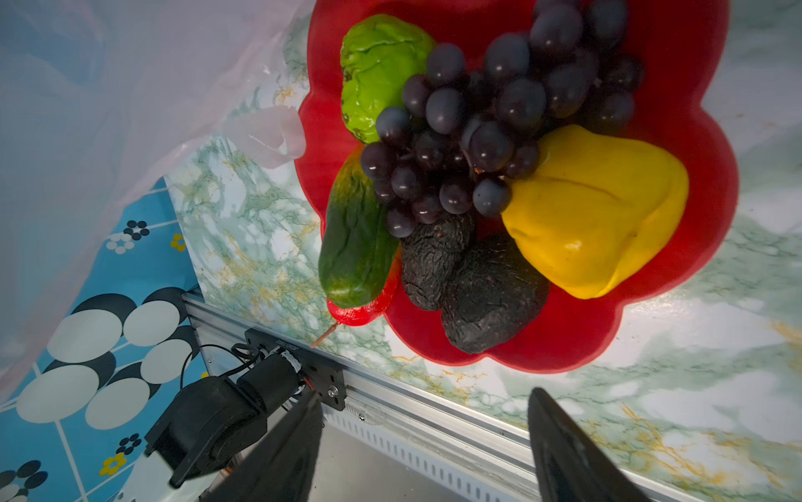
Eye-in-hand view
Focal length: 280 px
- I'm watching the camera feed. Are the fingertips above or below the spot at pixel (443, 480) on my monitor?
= Above
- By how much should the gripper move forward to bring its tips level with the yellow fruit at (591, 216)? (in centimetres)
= 4.1
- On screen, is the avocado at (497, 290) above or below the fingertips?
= Above
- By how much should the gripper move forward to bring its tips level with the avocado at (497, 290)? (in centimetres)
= 7.2
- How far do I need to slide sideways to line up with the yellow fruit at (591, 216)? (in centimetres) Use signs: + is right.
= 6.8
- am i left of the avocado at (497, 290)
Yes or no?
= Yes
